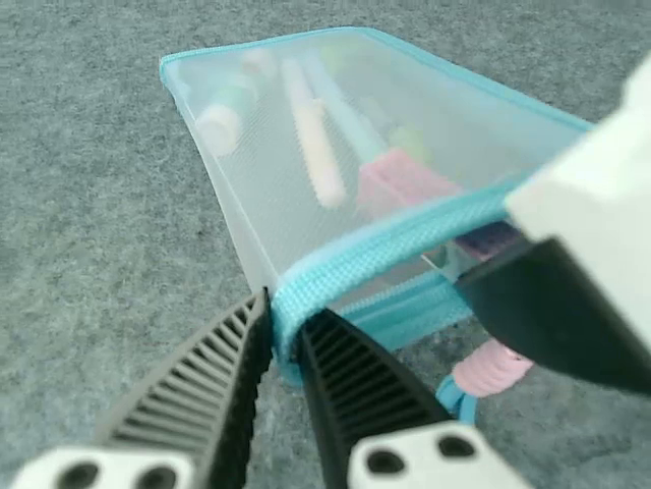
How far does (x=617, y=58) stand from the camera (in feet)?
0.94

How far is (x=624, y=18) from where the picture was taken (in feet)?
1.00

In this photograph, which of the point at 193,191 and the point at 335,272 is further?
the point at 193,191

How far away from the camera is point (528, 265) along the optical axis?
0.09 m

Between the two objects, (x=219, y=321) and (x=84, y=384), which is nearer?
(x=219, y=321)

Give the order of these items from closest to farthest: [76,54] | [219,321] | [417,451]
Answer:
[417,451]
[219,321]
[76,54]

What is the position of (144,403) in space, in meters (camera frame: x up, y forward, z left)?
(-0.030, 0.088, 0.033)

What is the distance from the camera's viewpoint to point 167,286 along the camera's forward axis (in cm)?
20.5

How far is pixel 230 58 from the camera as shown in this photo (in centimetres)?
27.1

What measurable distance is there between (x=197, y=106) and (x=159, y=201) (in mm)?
57

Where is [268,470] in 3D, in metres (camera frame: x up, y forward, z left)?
(-0.084, 0.173, 0.019)

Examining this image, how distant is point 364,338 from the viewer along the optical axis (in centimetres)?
11.0

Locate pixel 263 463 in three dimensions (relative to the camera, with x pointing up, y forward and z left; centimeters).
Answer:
(-8.2, 17.4, 2.0)

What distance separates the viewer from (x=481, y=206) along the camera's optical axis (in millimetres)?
125

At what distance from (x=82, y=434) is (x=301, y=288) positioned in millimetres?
118

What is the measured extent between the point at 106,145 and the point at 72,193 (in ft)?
0.10

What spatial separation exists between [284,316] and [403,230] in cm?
3.9

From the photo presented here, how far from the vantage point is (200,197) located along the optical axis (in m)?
0.23

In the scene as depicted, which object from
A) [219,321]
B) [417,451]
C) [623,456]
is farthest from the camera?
[623,456]

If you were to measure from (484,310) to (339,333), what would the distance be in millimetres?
35

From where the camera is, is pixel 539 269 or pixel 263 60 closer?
pixel 539 269

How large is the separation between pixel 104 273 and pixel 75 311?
2.0 centimetres

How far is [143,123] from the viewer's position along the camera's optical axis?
24.7 centimetres
